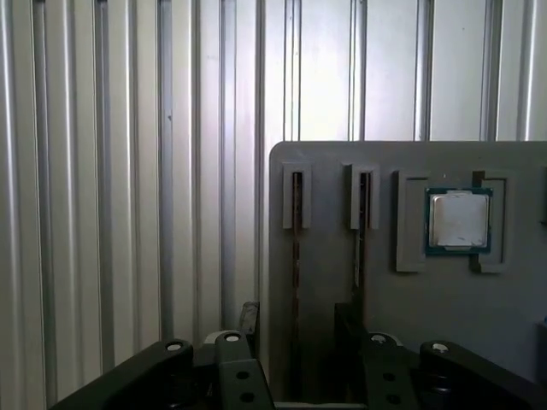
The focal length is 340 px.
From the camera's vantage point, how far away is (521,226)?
194 mm

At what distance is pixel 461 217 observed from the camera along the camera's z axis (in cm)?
18.5

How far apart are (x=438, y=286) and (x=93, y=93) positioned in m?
0.243

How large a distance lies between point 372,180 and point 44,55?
217mm

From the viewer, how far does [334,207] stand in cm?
19.8

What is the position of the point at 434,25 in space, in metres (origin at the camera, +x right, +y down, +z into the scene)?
(0.095, -0.109, 0.198)

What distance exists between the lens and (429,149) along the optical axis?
0.195m

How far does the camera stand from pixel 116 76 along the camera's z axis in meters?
0.210

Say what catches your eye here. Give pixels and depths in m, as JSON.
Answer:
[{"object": "grey holder", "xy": [504, 342], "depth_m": 0.199}, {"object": "processor chip", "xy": [459, 219], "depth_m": 0.186}]

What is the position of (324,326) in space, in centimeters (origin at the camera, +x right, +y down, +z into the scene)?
(3.0, 7.1, 20.4)

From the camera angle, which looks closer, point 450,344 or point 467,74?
point 450,344

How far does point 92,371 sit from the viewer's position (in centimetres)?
22.2

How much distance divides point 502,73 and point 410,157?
0.075m

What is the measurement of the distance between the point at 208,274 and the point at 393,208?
12.0cm

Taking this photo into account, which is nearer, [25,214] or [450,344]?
[450,344]

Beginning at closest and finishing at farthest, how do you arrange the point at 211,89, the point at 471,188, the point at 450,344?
the point at 450,344, the point at 471,188, the point at 211,89

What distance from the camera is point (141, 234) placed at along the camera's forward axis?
0.214m

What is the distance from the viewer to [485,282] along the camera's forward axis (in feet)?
0.649
